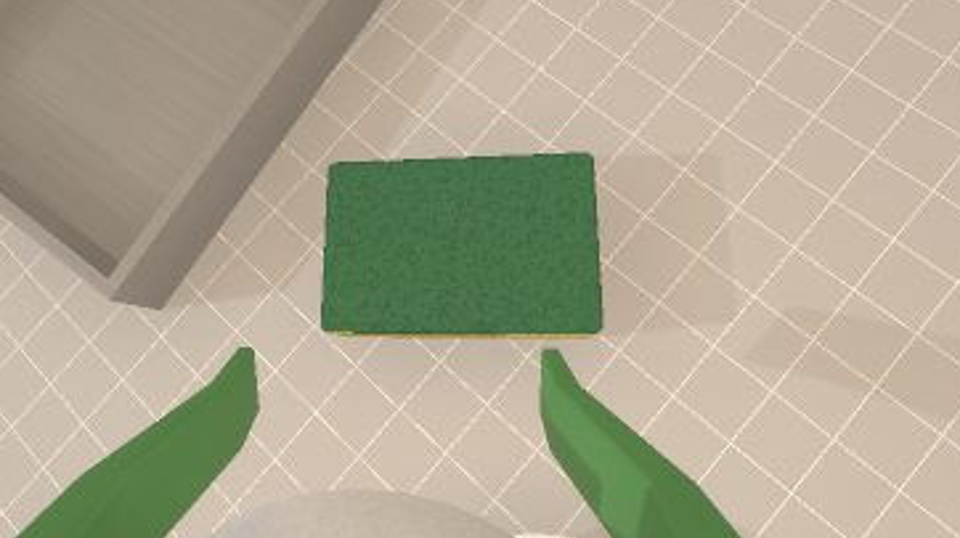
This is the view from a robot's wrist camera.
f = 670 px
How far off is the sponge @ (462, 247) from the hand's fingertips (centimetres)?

about 7 centimetres

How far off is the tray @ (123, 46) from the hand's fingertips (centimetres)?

about 23 centimetres

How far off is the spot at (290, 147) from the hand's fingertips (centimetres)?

about 15 centimetres

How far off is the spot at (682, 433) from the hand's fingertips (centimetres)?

about 12 centimetres

